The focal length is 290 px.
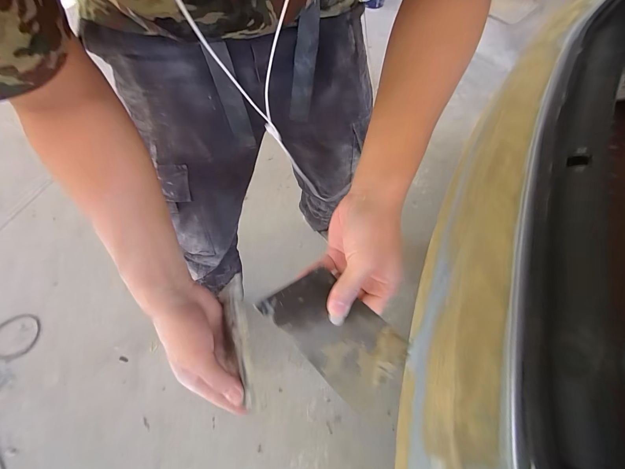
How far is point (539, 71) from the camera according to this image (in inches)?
24.40

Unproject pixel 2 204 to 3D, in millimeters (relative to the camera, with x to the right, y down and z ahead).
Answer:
(-1283, -123, 1190)

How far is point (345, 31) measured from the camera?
1.430ft

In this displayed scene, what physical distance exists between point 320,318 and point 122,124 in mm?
288

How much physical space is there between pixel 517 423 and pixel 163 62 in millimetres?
634

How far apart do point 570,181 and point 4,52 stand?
26.27 inches

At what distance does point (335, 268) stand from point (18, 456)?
3.756 ft

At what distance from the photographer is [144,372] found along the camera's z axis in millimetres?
909

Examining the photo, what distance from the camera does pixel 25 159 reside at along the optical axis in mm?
1292

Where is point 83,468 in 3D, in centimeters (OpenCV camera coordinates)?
(-62.9, 64.2, 79.0)

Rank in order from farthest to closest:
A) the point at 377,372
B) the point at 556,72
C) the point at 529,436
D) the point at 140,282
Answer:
the point at 556,72 → the point at 529,436 → the point at 140,282 → the point at 377,372

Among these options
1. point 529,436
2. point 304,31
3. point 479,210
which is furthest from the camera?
point 479,210

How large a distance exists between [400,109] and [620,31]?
2.439 feet

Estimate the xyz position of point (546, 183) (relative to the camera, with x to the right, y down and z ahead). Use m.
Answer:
(0.370, -0.081, 0.454)

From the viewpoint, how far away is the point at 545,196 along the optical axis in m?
0.443

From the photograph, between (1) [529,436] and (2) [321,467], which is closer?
(1) [529,436]

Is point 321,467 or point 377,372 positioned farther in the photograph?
point 321,467

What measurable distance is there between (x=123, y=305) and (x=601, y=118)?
52.48 inches

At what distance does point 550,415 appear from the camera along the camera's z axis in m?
0.322

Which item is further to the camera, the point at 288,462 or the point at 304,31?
the point at 288,462

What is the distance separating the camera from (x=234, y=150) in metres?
0.518

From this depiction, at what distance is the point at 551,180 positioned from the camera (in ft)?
1.490

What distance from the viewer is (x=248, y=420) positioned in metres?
0.866
